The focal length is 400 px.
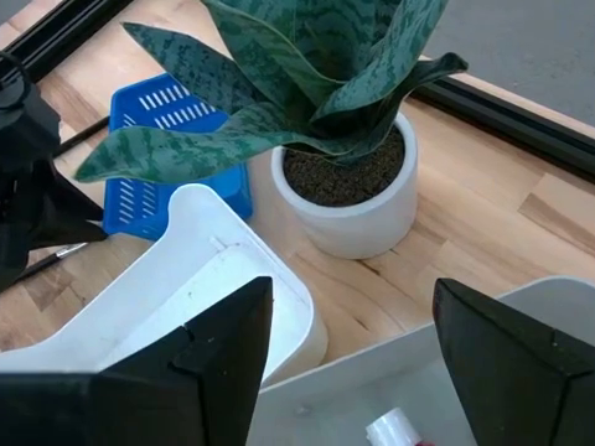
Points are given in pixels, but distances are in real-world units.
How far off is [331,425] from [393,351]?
0.081 meters

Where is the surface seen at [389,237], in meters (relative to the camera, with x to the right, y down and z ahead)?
(0.065, 0.010, 0.281)

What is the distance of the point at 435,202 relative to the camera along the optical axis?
30.5 cm

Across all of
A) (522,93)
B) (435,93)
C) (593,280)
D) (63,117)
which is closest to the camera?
(593,280)

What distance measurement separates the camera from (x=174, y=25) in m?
0.502

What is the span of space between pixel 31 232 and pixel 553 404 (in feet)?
1.093

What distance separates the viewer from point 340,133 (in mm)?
204

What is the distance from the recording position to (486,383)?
0.254 ft

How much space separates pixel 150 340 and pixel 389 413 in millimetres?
191

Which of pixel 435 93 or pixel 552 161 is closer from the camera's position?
pixel 552 161

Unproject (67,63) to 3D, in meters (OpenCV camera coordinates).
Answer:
(-0.294, -0.204, 0.529)

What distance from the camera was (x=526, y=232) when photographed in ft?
0.907

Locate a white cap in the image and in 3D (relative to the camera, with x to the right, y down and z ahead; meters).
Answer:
(397, 426), at (0.056, 0.114, 0.221)

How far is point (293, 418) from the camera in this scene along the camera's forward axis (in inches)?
10.11

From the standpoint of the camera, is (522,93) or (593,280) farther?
(522,93)

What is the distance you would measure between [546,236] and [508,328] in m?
0.240

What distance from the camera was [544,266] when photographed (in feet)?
0.862

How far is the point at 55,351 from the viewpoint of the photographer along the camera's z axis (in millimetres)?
285
